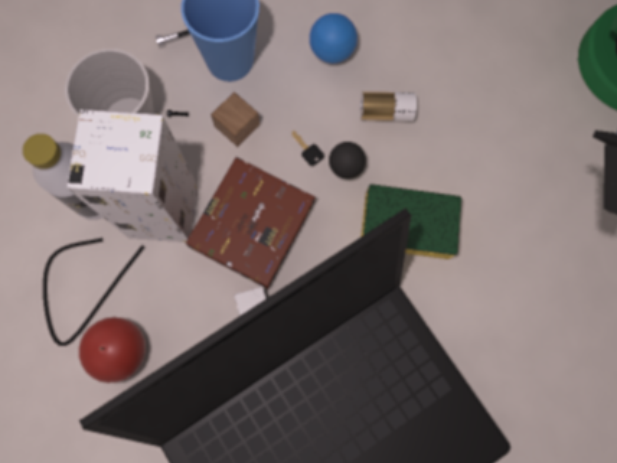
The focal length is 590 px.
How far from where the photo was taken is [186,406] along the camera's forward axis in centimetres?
54.3

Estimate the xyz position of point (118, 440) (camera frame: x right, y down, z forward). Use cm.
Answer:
(-19.7, 21.6, 61.7)

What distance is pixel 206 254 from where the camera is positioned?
637 mm

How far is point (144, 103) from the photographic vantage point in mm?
609

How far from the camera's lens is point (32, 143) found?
20.40 inches

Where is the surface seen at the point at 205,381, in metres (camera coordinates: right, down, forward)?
(-0.090, 0.130, 0.517)

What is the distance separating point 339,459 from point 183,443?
0.519ft

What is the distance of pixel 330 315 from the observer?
22.87 inches

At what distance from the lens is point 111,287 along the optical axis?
25.42 inches

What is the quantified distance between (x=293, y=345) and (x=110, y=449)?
0.727 ft

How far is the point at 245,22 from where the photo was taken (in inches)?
26.51

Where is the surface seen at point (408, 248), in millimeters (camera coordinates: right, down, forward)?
(107, 18, 642)

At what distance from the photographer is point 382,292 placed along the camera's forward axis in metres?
0.626

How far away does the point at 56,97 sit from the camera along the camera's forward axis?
69.8 cm

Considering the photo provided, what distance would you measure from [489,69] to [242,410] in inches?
19.26

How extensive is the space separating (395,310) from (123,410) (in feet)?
1.003
